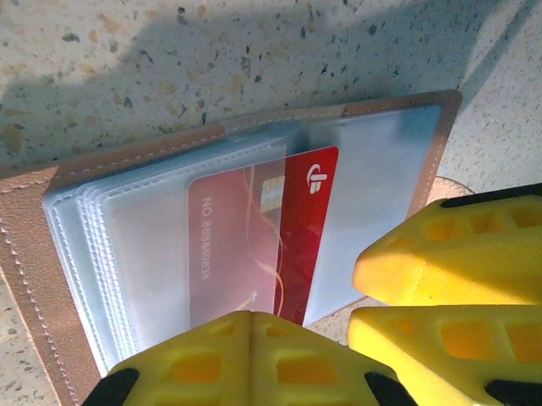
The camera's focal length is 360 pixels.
Operator: Which side of the card holder near (390, 140) are the gripper jaws on in the image, right or left?
Robot: left
Operator: Would moving the gripper ahead by 150 mm carry its fingertips past the card holder near (390, 140)? (Y/N)
Robot: Y
Operator: to avoid bumping into the red credit card near (310, 170), should the gripper go left or right?
Robot: left
Operator: Does a forward move of 60 mm take the gripper's fingertips past the red credit card near (310, 170)? (Y/N)
Robot: Y
